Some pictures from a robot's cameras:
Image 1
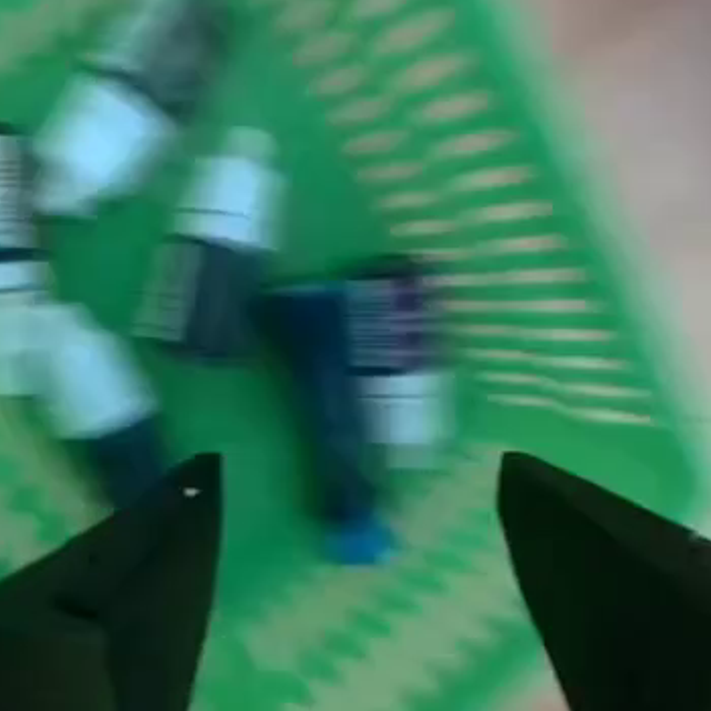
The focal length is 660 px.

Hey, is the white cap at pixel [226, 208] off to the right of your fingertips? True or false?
false
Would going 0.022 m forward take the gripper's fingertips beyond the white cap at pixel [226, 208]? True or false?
false
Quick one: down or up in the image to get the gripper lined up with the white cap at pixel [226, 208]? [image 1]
up
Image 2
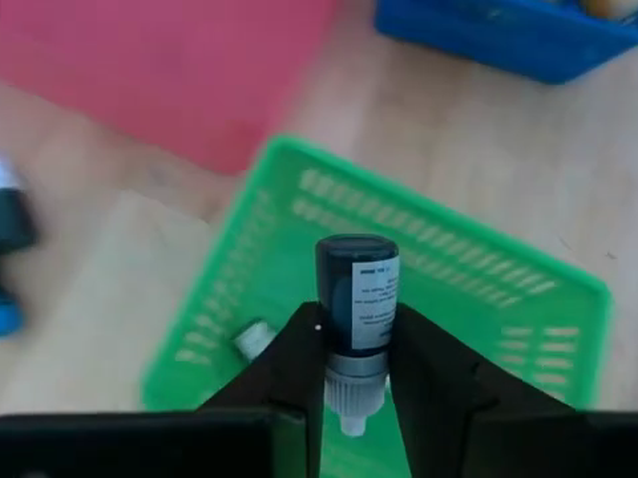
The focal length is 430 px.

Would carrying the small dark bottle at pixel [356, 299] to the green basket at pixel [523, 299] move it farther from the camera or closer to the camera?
farther
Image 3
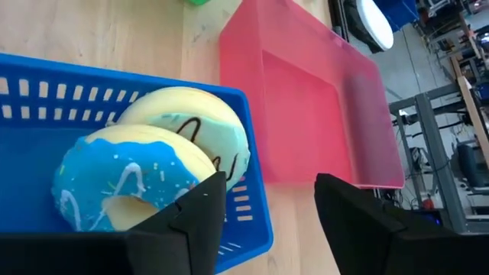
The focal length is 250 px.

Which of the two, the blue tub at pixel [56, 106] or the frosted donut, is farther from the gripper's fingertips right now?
the blue tub
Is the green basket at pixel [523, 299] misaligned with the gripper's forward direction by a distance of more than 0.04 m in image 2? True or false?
true
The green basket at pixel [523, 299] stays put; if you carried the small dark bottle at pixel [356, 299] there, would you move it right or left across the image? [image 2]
right
